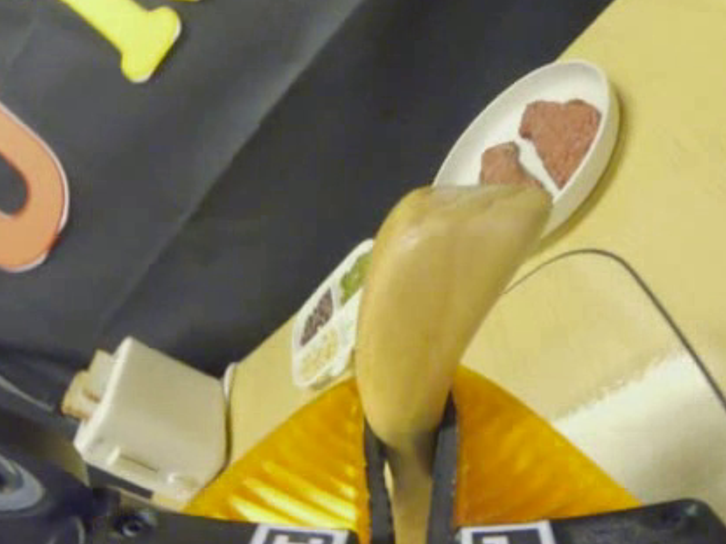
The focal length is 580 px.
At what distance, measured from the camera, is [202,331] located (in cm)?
82.1

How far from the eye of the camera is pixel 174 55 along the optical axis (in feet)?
2.12

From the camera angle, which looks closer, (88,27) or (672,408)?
(672,408)

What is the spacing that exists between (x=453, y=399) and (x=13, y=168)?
809 mm

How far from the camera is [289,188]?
71.8cm

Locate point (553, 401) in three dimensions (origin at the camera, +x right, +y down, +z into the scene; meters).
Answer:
(0.108, 0.090, 0.307)

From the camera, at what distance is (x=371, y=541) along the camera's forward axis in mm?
81

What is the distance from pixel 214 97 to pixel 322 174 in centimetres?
18.1

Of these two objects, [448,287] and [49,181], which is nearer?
[448,287]

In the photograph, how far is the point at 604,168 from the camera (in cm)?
38.1

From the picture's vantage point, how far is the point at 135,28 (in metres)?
0.62

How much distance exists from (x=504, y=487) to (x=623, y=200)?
31.4 cm

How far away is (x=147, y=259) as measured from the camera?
2.513ft

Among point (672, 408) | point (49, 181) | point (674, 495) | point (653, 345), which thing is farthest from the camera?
point (49, 181)

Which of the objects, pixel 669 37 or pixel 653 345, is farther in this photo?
pixel 669 37

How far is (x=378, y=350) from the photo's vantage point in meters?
0.11

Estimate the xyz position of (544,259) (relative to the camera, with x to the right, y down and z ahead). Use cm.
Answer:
(13.1, -0.7, 39.0)

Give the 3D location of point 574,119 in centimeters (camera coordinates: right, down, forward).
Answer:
(17.7, -13.9, 42.5)

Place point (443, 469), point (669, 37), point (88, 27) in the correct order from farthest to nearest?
point (88, 27) > point (669, 37) > point (443, 469)

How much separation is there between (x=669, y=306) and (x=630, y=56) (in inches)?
11.74

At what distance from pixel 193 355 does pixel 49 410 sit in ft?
0.95

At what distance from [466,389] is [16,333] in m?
0.89

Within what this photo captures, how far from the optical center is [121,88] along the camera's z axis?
0.66 metres
